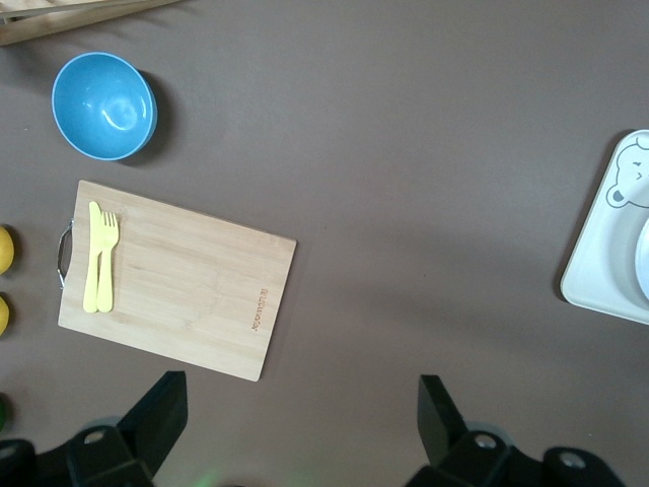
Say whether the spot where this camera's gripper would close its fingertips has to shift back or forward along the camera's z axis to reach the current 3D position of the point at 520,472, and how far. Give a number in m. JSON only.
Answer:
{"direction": "back", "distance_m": 0.064}

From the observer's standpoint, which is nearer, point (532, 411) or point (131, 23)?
point (131, 23)

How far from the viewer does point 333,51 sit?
0.54 m

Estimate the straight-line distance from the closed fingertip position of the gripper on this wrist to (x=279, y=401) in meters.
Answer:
0.52

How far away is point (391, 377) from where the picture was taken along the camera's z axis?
2.080ft

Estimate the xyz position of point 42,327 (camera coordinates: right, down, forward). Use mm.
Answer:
(-459, 128, 626)

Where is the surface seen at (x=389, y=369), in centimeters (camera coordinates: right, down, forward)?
(10.0, 19.6, 63.1)

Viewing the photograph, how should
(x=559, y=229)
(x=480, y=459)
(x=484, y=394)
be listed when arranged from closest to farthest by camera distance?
(x=480, y=459) → (x=559, y=229) → (x=484, y=394)

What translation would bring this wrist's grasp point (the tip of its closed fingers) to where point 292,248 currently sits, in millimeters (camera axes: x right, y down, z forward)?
(-41, -62, 417)

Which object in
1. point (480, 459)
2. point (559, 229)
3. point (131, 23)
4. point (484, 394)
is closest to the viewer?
point (480, 459)

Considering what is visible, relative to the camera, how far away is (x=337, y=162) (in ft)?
1.87

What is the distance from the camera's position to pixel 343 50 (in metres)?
0.54

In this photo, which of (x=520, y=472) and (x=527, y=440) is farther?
(x=527, y=440)

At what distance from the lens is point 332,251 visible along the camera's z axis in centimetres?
59.4

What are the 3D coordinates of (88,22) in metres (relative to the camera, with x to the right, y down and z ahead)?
(-0.326, -0.306, 0.531)

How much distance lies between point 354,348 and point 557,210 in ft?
1.22

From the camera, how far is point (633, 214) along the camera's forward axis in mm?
574

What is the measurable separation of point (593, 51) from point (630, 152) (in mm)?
152

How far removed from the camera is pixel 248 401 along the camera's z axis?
64.6 centimetres

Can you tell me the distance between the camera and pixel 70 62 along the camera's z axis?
0.49m

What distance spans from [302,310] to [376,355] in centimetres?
13.9

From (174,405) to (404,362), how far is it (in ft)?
1.76

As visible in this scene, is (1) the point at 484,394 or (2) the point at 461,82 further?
(1) the point at 484,394

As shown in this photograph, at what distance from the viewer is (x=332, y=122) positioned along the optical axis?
558 mm

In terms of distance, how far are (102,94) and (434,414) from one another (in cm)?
59.9

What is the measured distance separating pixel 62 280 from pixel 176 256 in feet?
0.62

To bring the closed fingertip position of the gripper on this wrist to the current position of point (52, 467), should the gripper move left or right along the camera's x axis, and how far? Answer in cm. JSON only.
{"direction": "left", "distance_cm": 6.1}
